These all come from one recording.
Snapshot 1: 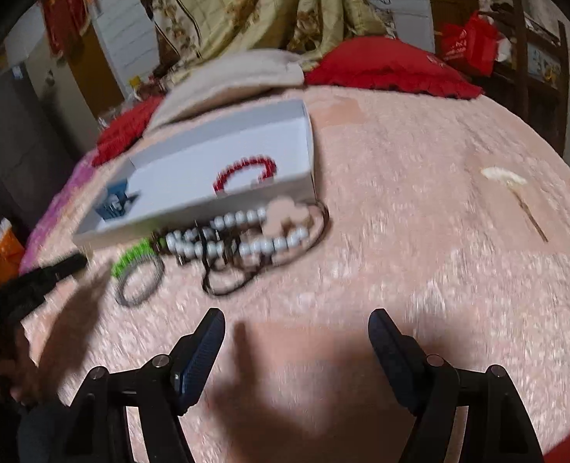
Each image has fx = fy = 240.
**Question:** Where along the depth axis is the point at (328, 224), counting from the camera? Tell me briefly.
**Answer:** 17.5 centimetres from the camera.

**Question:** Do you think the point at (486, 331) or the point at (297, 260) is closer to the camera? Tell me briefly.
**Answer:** The point at (486, 331).

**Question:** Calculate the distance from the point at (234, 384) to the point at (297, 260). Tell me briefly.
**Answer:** Estimated: 9.0 centimetres.

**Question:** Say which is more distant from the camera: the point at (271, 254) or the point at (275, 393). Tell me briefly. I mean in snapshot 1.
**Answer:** Farther: the point at (271, 254)

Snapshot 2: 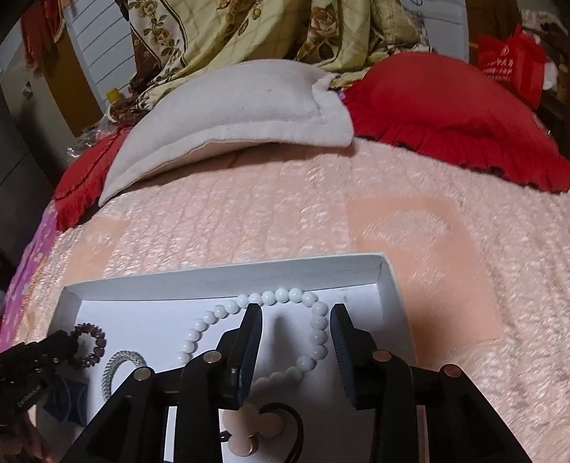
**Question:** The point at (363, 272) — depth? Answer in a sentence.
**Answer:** The camera is 14.4 centimetres from the point at (363, 272).

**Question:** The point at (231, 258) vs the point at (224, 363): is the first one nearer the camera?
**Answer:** No.

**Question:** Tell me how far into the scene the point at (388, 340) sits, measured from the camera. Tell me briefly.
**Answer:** Close to 12.1 centimetres.

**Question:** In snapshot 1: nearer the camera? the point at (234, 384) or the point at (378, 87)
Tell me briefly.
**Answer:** the point at (234, 384)

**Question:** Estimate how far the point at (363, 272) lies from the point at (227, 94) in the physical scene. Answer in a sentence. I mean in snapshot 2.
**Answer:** That's roughly 25.9 centimetres.

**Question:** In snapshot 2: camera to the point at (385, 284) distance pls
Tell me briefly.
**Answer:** 13.4 centimetres, roughly.

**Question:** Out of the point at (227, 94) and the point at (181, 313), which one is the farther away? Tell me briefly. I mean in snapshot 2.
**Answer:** Probably the point at (227, 94).

